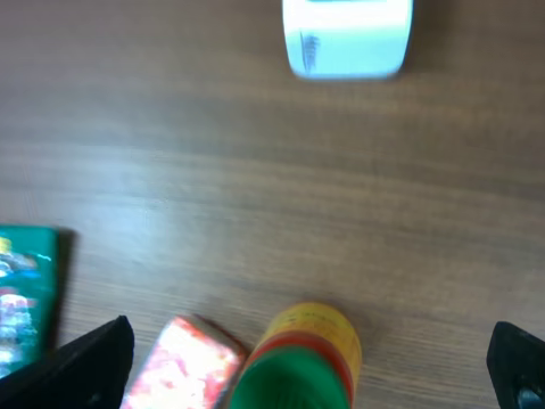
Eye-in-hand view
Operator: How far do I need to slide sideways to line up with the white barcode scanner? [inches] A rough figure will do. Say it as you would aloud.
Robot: One inch right.
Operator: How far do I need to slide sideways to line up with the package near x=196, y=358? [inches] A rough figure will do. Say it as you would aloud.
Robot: Three inches left.
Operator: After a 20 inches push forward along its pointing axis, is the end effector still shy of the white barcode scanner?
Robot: No.
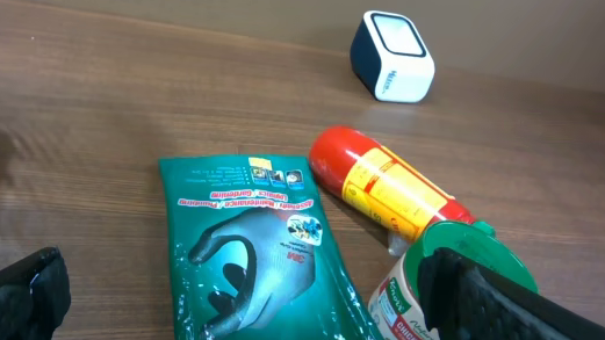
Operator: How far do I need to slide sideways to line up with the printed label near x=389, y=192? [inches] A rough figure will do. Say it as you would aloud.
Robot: Four inches right.
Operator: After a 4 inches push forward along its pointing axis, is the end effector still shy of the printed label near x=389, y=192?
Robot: Yes.
